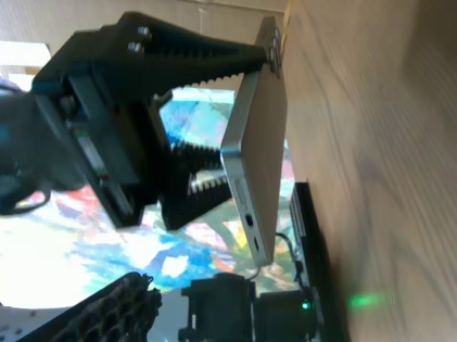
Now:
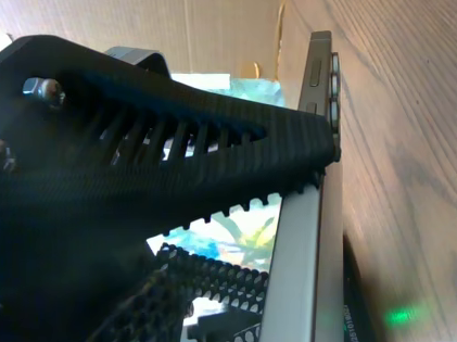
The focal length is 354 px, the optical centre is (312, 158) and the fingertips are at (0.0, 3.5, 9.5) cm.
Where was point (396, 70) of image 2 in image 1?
[362, 93]
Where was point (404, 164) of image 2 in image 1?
[363, 165]
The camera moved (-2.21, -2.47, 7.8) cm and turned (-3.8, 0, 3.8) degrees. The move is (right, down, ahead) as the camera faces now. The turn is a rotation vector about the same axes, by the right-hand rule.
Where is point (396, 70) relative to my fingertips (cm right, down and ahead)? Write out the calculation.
In image 1: (362, 93)
Lens distortion: small
Without the rotation = (362, 93) rotated by (3.8, 0, -3.8) degrees = (357, 65)
Shift in x = 357 − 396 = -39 px
Pixels from centre = 357 − 312 = 45 px
Depth = (focal length × move right − pixels from centre × move ahead) / shift = (354 × (-2.21) − 45 × 7.8) / (-39) = (-782.34 − 351) / (-39) = -1133.34 / (-39) = 29.1 cm
Right of the camera = (x − centre x) × depth / focal length = (396 − 312) × 29.1 / 354 = 6.9 cm
Down from the camera = (y − centre y) × depth / focal length = (70 − 158) × 29.1 / 354 = -7.2 cm
From the fingertips = (right, down, depth) − fingertips = (6.9, -7.2, 29.1) − (0.0, 3.5, 9.5) = (6.9, -10.7, 19.6) cm
Would closing now pinch that exact spot? no
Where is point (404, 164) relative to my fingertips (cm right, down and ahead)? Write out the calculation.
In image 1: (363, 165)
Lens distortion: small
Without the rotation = (363, 165) rotated by (3.8, 0, -3.8) degrees = (363, 138)
Shift in x = 363 − 404 = -41 px
Pixels from centre = 363 − 312 = 51 px
Depth = (focal length × move right − pixels from centre × move ahead) / shift = (354 × (-2.21) − 51 × 7.8) / (-41) = (-782.34 − 397.8) / (-41) = -1180.14 / (-41) = 28.8 cm
Right of the camera = (x − centre x) × depth / focal length = (404 − 312) × 28.8 / 354 = 7.5 cm
Down from the camera = (y − centre y) × depth / focal length = (164 − 158) × 28.8 / 354 = 0.5 cm
From the fingertips = (right, down, depth) − fingertips = (7.5, 0.5, 28.8) − (0.0, 3.5, 9.5) = (7.5, -3.0, 19.3) cm
Would closing now pinch that exact spot? no
